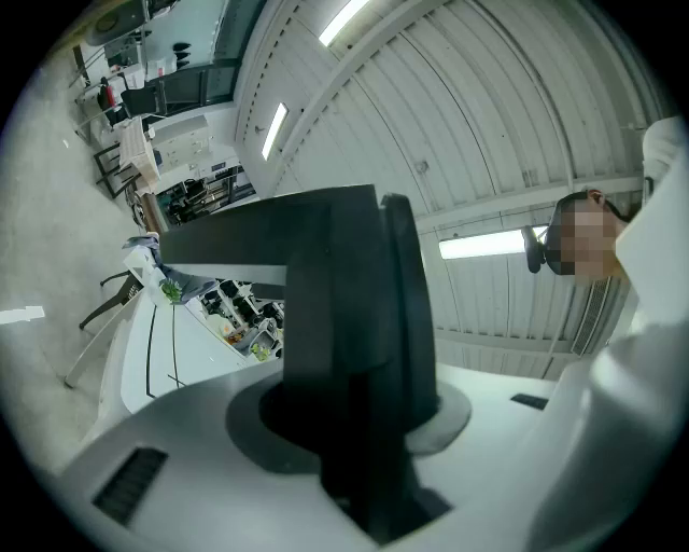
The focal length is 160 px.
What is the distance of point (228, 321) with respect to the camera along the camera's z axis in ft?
8.309

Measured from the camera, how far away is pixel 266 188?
3397mm

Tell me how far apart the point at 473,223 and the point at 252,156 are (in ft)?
15.389

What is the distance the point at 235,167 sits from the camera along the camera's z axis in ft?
14.101

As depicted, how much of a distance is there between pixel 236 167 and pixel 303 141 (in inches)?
159.12

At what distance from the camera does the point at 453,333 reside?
239.7 cm

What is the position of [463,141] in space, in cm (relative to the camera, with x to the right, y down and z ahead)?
(103.4, -118.3, 99.4)

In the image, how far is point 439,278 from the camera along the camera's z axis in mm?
2018

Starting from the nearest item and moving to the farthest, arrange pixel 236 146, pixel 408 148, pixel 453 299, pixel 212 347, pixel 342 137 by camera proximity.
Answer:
1. pixel 212 347
2. pixel 408 148
3. pixel 342 137
4. pixel 453 299
5. pixel 236 146

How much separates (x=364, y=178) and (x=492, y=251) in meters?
1.653

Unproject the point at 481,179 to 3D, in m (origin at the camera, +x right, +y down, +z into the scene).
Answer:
(1.233, -0.881, 1.089)

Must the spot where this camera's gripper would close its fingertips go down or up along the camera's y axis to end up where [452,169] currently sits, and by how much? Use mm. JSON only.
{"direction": "up", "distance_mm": 1064}

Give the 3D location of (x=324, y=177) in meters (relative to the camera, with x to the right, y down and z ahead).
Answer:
(-0.318, -1.554, 2.310)

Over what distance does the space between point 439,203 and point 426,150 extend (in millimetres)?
548

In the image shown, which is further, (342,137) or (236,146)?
(236,146)

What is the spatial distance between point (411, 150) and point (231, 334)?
364.0 cm

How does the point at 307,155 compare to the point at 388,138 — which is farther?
the point at 307,155

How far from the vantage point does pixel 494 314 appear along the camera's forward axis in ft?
5.593

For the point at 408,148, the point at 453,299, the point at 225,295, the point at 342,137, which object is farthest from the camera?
the point at 225,295

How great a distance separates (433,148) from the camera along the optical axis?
1203mm

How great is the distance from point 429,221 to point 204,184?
5806 millimetres

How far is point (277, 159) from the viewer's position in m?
2.591

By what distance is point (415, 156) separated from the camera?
1364 millimetres

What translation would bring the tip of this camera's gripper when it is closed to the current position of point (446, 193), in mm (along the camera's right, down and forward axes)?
(1006, -891, 1275)

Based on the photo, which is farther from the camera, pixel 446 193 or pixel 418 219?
pixel 418 219

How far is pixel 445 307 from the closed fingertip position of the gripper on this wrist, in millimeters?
2635

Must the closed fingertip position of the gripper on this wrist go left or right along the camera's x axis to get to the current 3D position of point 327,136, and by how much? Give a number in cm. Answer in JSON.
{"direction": "left", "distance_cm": 24.2}
